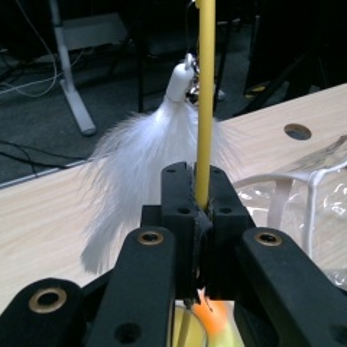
Q: How far off is the springy yellow wand at (205, 94) from whoever took this picture (cm)? A rough figure will do.
A: approximately 9 centimetres
Q: 30 centimetres — is pixel (87, 173) closer than that to the camera?
A: no
Q: Checking: how far is pixel (68, 119) from my camera right now (cm)? A rough figure will do.
A: approximately 163 centimetres
Q: the camera and pixel (282, 170) more than 90 centimetres apart?
A: no
Q: How far from pixel (87, 173) is the springy yellow wand at (205, 94) (cm)? A rough figure will do.
A: approximately 43 centimetres
Q: What's the distance between pixel (304, 94) and pixel (282, 170) (cm)? A rough figure will do.
A: approximately 135 centimetres
